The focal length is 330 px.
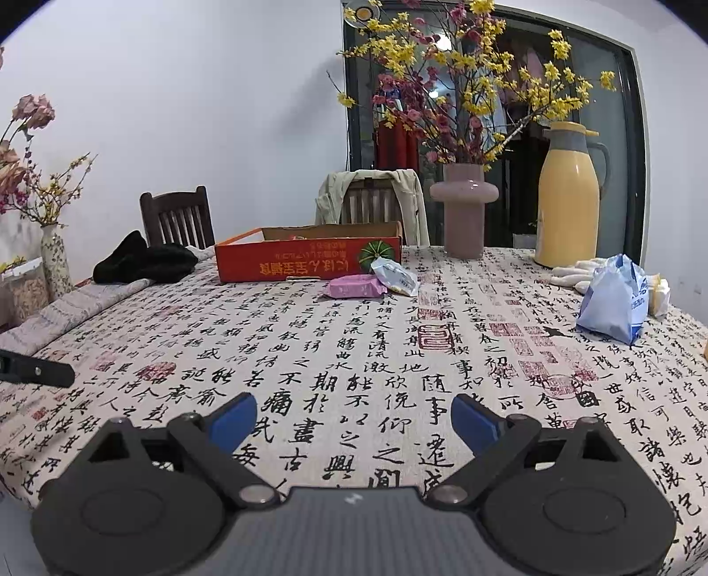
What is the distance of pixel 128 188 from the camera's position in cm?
86.4

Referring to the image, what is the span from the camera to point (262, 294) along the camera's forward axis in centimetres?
48.5

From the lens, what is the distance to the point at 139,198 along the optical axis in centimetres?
92.6

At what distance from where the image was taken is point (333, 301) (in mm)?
436

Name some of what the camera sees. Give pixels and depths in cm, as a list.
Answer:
- red cardboard box (305, 264): 52.7 cm
- white packet (396, 277): 45.2 cm
- pink packet (356, 287): 43.6 cm
- yellow thermos (569, 195): 50.3 cm
- pale blue bag (613, 306): 27.8 cm
- pink vase (465, 208): 61.8 cm

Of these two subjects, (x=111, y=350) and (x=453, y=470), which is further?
(x=111, y=350)

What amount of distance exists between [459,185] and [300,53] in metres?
1.891

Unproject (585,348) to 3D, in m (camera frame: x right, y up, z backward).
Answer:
(0.237, -0.030, -0.278)

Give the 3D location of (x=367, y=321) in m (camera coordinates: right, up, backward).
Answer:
(0.014, -0.003, -0.371)

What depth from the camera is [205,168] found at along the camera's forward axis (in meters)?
1.333

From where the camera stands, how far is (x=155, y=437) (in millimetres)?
77

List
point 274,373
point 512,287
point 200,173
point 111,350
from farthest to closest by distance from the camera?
1. point 200,173
2. point 512,287
3. point 111,350
4. point 274,373

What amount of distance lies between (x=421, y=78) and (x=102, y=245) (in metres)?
0.986

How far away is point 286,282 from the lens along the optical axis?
1.777 ft

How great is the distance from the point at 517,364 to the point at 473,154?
1.681 ft

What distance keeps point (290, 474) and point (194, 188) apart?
145.8cm

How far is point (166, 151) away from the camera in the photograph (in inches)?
40.48

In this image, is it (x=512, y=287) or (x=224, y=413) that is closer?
(x=224, y=413)
